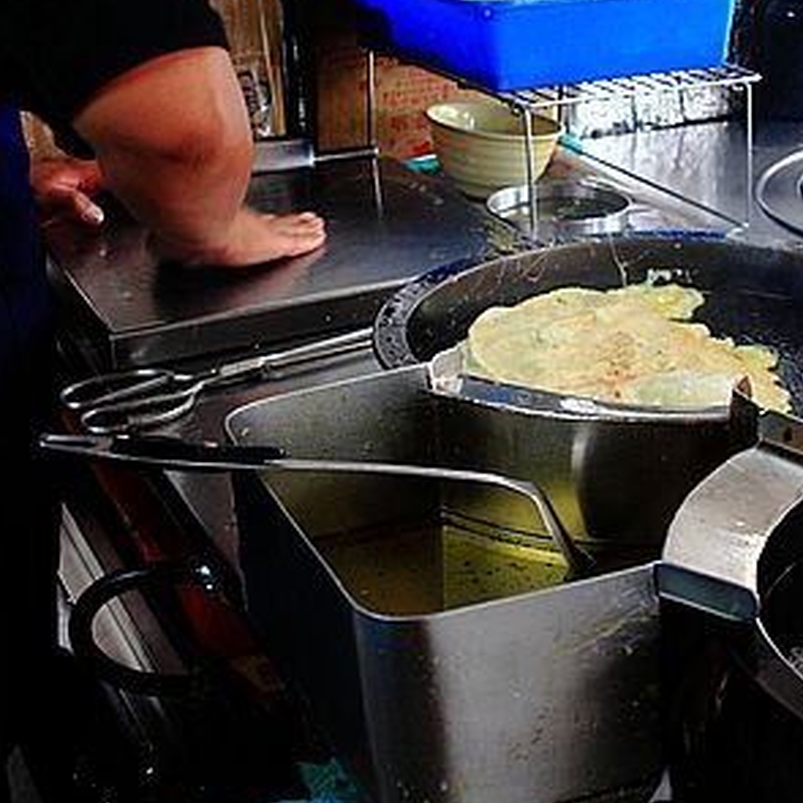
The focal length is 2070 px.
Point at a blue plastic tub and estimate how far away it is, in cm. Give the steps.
Pixel: (556, 12)
Endpoints: (360, 6), (730, 12)
Apparent size = sqrt((730 - 360)^2 + (12 - 6)^2) = 370 px
Physical size ≈ 35.7 cm
Distance from the camera = focal length * physical size / apparent size = 2070 * 35.7 / 370 = 199.7 cm
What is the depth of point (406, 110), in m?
2.294
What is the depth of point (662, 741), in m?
1.091
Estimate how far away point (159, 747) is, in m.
1.802
